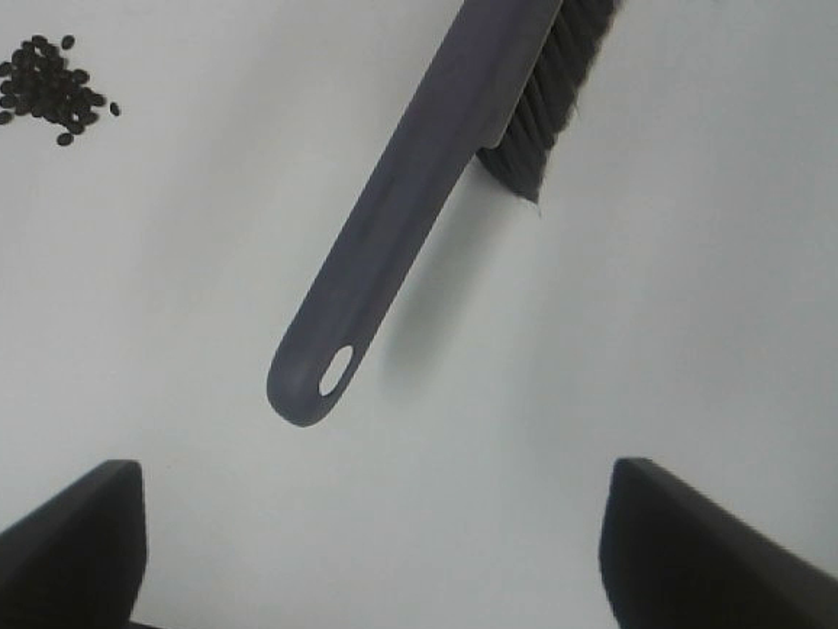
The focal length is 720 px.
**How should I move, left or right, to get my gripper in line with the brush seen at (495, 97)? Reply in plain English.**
That's right.

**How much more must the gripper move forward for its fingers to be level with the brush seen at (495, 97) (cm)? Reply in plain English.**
Around 20.6 centimetres forward.

